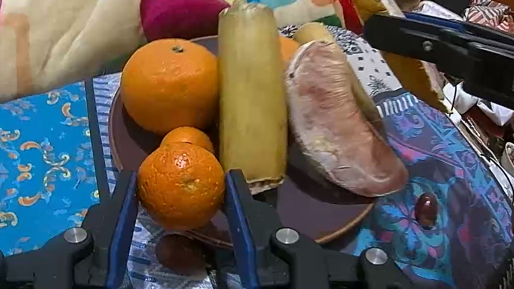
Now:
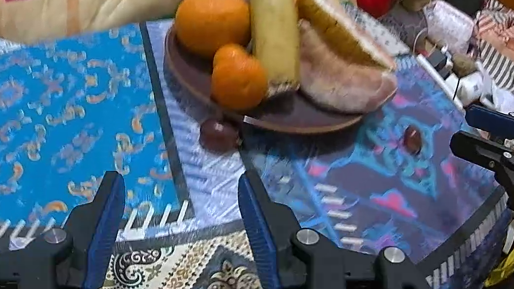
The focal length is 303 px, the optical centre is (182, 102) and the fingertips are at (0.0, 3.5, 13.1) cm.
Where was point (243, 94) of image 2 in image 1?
[195, 210]
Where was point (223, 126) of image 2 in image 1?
[185, 243]
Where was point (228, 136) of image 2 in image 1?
[193, 255]
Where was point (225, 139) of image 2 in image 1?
[189, 259]
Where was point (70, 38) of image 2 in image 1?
[5, 106]
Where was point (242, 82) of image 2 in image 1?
[192, 193]
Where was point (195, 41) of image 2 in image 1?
[146, 117]
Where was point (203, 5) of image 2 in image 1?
[153, 69]
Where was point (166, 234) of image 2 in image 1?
out of view
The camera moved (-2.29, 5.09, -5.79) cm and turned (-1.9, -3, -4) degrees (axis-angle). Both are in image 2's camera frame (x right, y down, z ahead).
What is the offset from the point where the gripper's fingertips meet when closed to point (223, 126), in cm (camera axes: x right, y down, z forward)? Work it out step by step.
In image 1: (185, 243)
Lens distortion: too large to triangulate
Estimated depth: about 19.5 cm
Right of the camera = (x - centre x) * depth / focal length = (223 - 182) * 19.5 / 303 = 2.6 cm
Down from the camera = (y - centre y) * depth / focal length = (126 - 102) * 19.5 / 303 = 1.5 cm
Offset = (right, down, depth) - fingertips = (2.6, 1.5, 19.5) - (0.0, 3.5, 13.1) = (2.6, -2.0, 6.4) cm
Between the fingers? no
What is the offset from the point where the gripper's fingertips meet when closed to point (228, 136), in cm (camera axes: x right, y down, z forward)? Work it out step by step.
In image 1: (193, 255)
Lens distortion: too large to triangulate
Estimated depth: about 19.3 cm
Right of the camera = (x - centre x) * depth / focal length = (228 - 182) * 19.3 / 303 = 2.9 cm
Down from the camera = (y - centre y) * depth / focal length = (136 - 102) * 19.3 / 303 = 2.2 cm
Offset = (right, down, depth) - fingertips = (2.9, 2.2, 19.3) - (0.0, 3.5, 13.1) = (2.9, -1.3, 6.2) cm
Between the fingers? no
